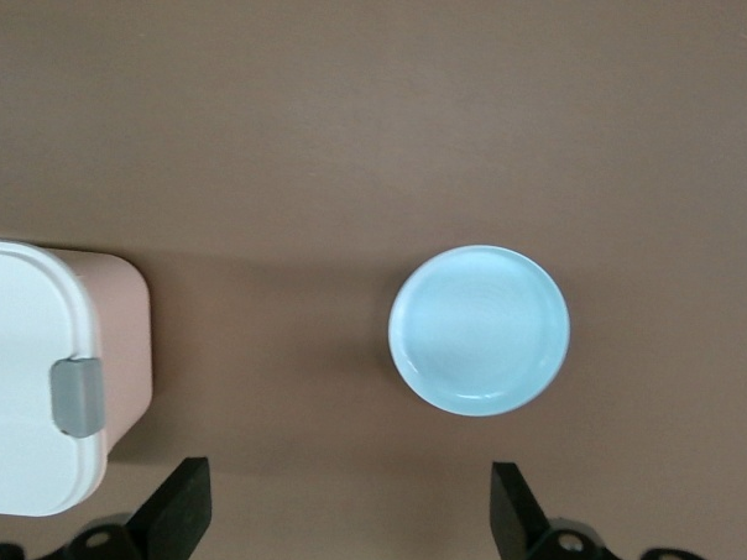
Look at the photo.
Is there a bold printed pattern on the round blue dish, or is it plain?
The round blue dish is plain, with no bold printed pattern.
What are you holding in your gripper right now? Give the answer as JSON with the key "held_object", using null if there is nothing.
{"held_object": null}
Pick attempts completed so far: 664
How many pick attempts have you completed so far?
I have completed 664 pick attempts so far.
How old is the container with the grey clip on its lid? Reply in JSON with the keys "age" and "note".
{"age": null, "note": "The photo can't show how old the container is."}
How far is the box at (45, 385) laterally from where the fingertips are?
Looks like 25.9 centimetres to the left.
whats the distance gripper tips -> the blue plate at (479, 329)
36.5 centimetres, roughly.
